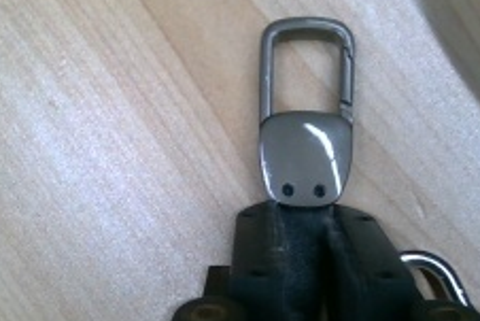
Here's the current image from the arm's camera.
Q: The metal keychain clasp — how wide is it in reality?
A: Approx. 0.021 metres.
